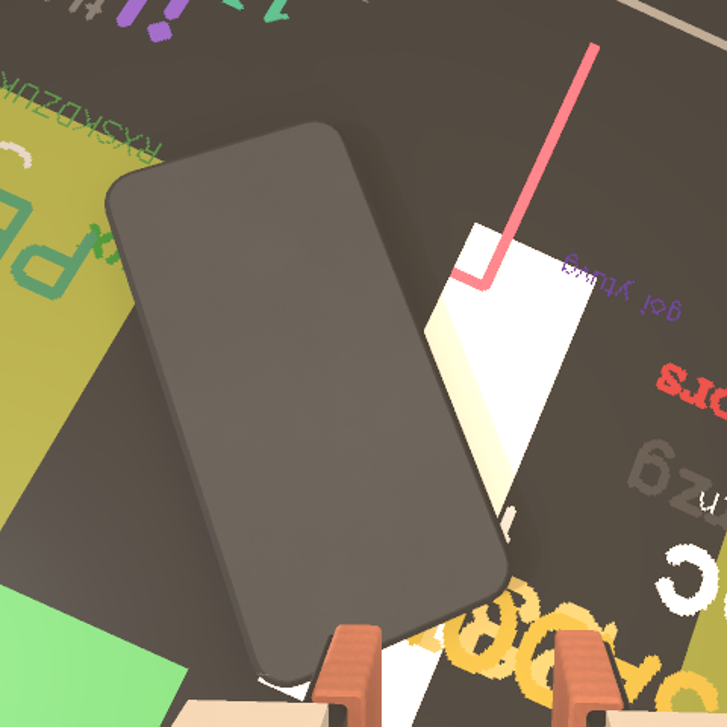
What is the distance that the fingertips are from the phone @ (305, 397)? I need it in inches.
4.0 inches, roughly.
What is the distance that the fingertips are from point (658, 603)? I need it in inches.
4.1 inches, roughly.
